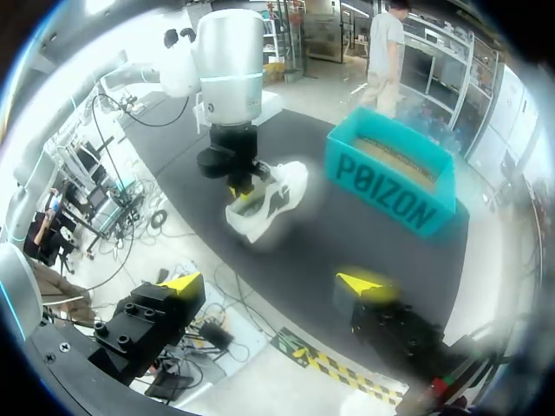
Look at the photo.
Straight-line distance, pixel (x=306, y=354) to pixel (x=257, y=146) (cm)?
118.5 cm
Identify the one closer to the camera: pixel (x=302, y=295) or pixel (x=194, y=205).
pixel (x=302, y=295)
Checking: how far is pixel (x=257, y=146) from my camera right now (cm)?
69.6 cm
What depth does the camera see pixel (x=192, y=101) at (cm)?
112.6 cm
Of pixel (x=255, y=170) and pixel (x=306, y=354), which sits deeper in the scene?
pixel (x=306, y=354)
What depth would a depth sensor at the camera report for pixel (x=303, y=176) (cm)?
52.3 cm
